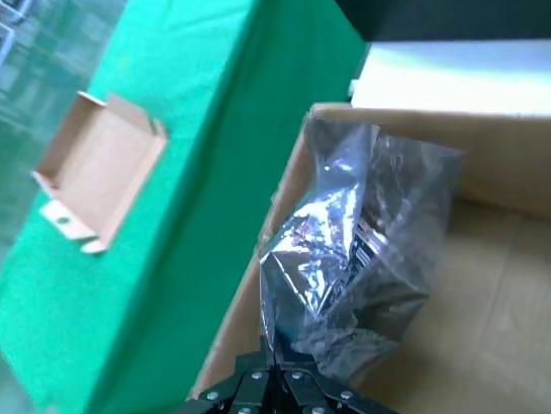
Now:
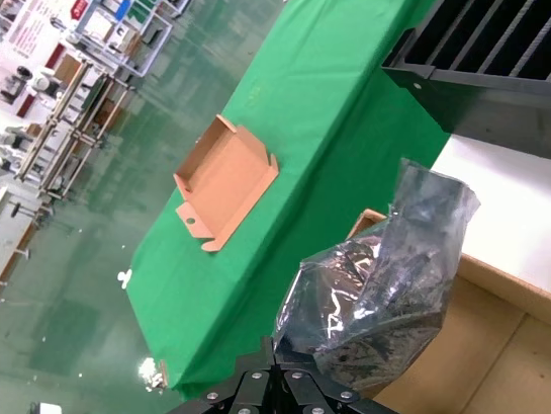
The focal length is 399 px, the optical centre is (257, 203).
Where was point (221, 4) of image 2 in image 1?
[71, 8]
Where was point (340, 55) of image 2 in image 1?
[218, 0]
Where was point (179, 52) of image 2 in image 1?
[28, 61]
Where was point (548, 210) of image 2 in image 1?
[508, 96]
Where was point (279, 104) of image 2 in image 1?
[155, 67]
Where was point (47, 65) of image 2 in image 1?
out of view
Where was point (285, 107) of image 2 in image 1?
[163, 69]
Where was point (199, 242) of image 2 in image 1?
[78, 244]
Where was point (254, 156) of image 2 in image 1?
[133, 128]
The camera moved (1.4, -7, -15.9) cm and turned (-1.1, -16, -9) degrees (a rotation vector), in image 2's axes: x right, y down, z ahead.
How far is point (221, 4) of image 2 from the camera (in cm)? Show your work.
Match in image 1: (71, 8)
Lens distortion: small
Corrected for the turn = (71, 8) rotated by (1.1, 16, 9) degrees = (223, -3)
Shift in y = -3 - 4 = -7 px, too small to triangulate
Depth ≈ 544.1 cm
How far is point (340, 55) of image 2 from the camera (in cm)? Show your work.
Match in image 1: (218, 0)
Lens distortion: small
Corrected for the turn = (218, 0) rotated by (1.1, 16, 9) degrees = (364, -9)
Shift in y = -9 - 55 = -64 px
Pixels from centre = -9 - 203 = -212 px
Depth = (focal length × move down - pixels from centre × move ahead) / shift = (399 × (-7) - (-212) × (-15.9)) / (-64) = (-2793 - 3370.8) / (-64) = -6163.8 / (-64) = 96.3 cm
